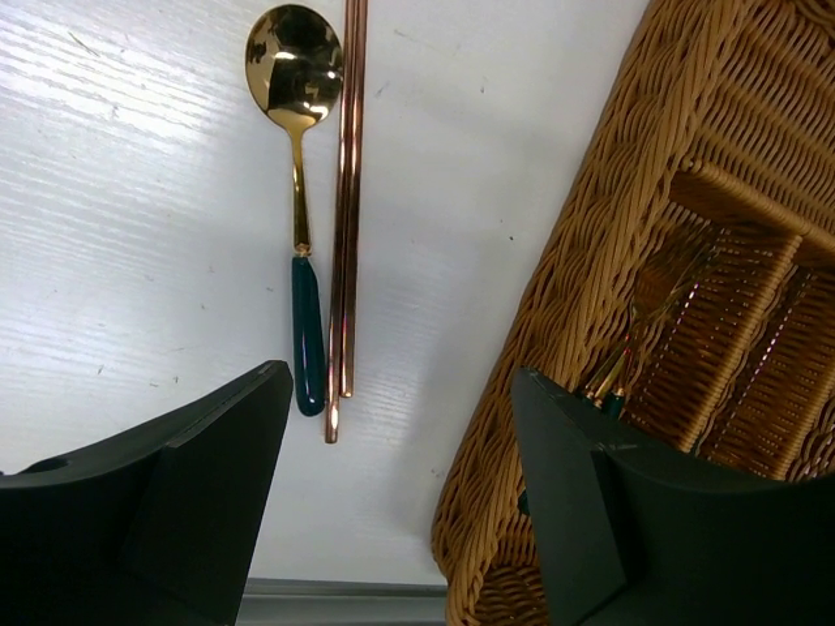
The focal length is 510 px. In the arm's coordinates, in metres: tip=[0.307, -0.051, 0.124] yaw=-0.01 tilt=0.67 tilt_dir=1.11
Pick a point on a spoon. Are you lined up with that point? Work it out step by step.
Spoon: at (294, 52)
Spot straight below the gripper: (334, 291)
Error right in the image ≈ -0.016 m
Error up in the image ≈ 0.099 m
Image right, in the arm's axes = (cos(yaw), sin(yaw)) = (cos(-0.01), sin(-0.01)) = (1.000, -0.010)
Image up, in the arm's axes = (-sin(yaw), cos(yaw)) = (0.010, 1.000)
Move = error right * image right + error up * image up = -0.016 * (1.000, -0.010) + 0.099 * (0.010, 1.000) = (-0.015, 0.099) m
Target = tip + move = (0.307, -0.051) + (-0.015, 0.099) = (0.292, 0.048) m
Distance to move = sqrt((-0.015)^2 + 0.099^2) = 0.100 m
Lined up (within 0.02 m)? 0.100 >= 0.02, so no
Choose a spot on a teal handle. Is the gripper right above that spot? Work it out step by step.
Teal handle: at (308, 346)
Spot straight below the gripper: (334, 291)
Error right in the image ≈ -0.015 m
Error up in the image ≈ -0.025 m
Image right, in the arm's axes = (cos(yaw), sin(yaw)) = (cos(-0.01), sin(-0.01)) = (1.000, -0.010)
Image up, in the arm's axes = (-sin(yaw), cos(yaw)) = (0.010, 1.000)
Move = error right * image right + error up * image up = -0.015 * (1.000, -0.010) + (-0.025) * (0.010, 1.000) = (-0.015, -0.025) m
Target = tip + move = (0.307, -0.051) + (-0.015, -0.025) = (0.292, -0.076) m
Distance to move = sqrt((-0.015)^2 + (-0.025)^2) = 0.029 m
Lined up (within 0.02 m)? 0.029 >= 0.02, so no
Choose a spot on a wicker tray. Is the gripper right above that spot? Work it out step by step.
Wicker tray: at (714, 137)
Spot straight below the gripper: (334, 291)
Error right in the image ≈ 0.214 m
Error up in the image ≈ 0.074 m
Image right, in the arm's axes = (cos(yaw), sin(yaw)) = (cos(-0.01), sin(-0.01)) = (1.000, -0.010)
Image up, in the arm's axes = (-sin(yaw), cos(yaw)) = (0.010, 1.000)
Move = error right * image right + error up * image up = 0.214 * (1.000, -0.010) + 0.074 * (0.010, 1.000) = (0.215, 0.072) m
Target = tip + move = (0.307, -0.051) + (0.215, 0.072) = (0.522, 0.021) m
Distance to move = sqrt(0.215^2 + 0.072^2) = 0.227 m
Lined up (within 0.02 m)? 0.227 >= 0.02, so no
